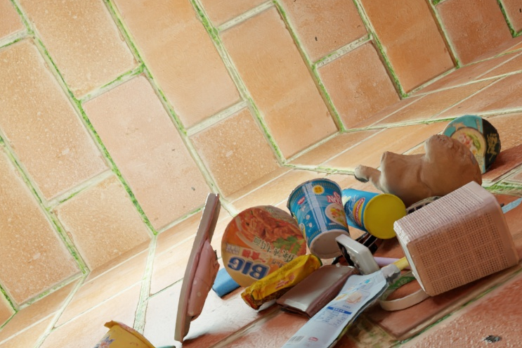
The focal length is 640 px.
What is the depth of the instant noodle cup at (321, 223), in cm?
106.9
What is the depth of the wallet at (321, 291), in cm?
94.7
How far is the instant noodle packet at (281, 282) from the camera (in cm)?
104.6
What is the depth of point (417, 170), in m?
1.010
